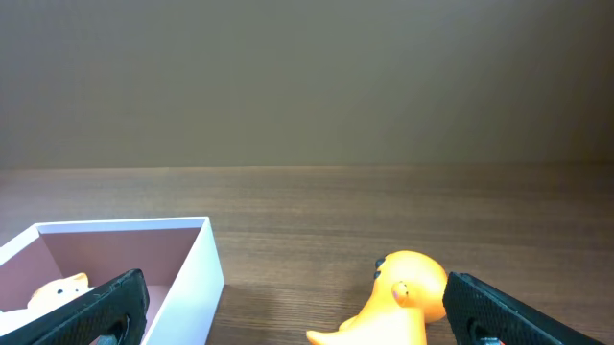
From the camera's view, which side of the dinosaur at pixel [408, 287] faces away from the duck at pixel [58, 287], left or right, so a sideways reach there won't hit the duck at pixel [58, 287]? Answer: right
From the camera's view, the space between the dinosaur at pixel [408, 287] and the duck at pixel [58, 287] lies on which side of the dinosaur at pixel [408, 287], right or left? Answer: left
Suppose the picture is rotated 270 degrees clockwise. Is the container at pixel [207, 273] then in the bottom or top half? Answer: bottom
